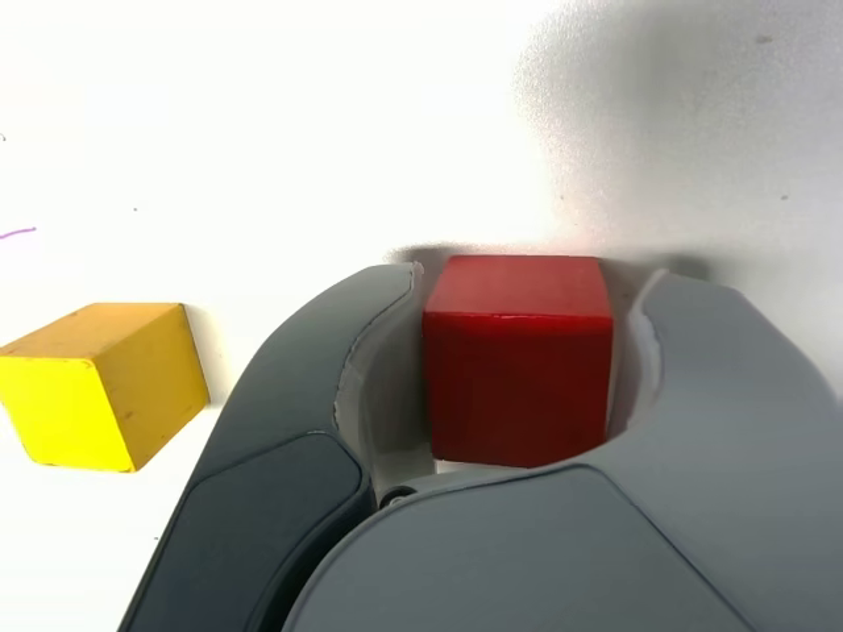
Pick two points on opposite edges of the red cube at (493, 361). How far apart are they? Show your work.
Actual size ≈ 4.0 cm
Edges: (423, 361), (611, 361)
Apparent size = 611 - 423 = 188 px
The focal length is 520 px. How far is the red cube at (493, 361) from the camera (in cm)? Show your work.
Depth = focal length × actual size / apparent size = 520 × 4.0 / 188 = 11.1 cm
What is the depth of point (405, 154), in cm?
13.9
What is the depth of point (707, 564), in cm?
5.1
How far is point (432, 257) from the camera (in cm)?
14.9
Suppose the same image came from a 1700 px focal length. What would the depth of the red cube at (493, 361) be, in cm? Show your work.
Depth = focal length × actual size / apparent size = 1700 × 4.0 / 188 = 36.2 cm
